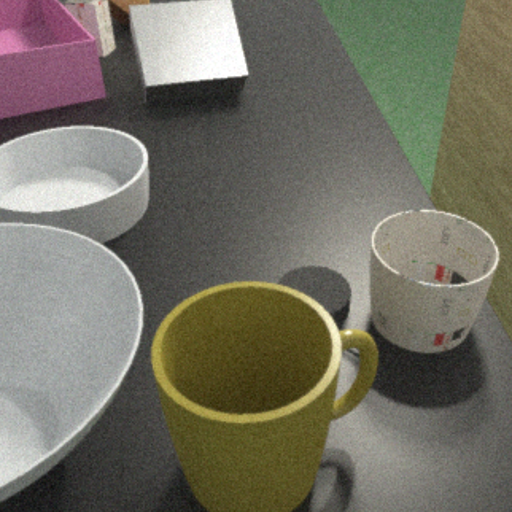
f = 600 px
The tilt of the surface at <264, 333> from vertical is 3 deg.
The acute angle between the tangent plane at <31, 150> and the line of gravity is 6 deg.
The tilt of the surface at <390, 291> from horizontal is 87 deg.
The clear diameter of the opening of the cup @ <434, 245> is 0.081 meters.
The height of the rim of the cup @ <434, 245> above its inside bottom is 0.064 meters.
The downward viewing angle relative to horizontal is 39 deg.
